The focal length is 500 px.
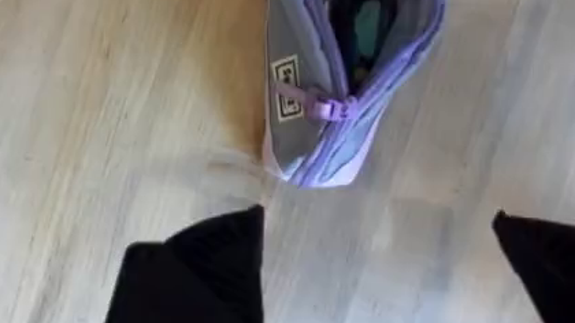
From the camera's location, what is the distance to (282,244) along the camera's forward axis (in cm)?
38.0

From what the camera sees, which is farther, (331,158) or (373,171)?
(373,171)

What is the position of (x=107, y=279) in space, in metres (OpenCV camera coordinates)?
(-0.140, 0.092, 0.376)

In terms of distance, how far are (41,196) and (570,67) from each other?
416 mm

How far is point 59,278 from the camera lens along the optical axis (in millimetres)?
376

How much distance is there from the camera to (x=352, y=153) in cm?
35.7

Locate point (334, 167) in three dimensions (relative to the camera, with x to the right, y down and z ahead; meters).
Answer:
(0.033, 0.005, 0.351)

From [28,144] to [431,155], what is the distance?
0.312m

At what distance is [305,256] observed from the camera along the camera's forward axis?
380mm

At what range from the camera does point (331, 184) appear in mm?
376

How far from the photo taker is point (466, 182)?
385mm

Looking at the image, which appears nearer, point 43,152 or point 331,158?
point 331,158

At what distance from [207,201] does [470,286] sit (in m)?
0.211

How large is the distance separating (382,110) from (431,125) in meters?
0.047

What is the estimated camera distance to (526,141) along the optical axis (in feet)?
1.271

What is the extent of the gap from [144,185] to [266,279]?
0.392 ft

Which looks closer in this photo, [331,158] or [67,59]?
[331,158]

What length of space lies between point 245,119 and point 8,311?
0.238 m

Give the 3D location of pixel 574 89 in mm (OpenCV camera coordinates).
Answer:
(216, -53, 390)

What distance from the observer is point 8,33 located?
0.388m

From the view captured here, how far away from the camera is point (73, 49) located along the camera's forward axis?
38.8 centimetres
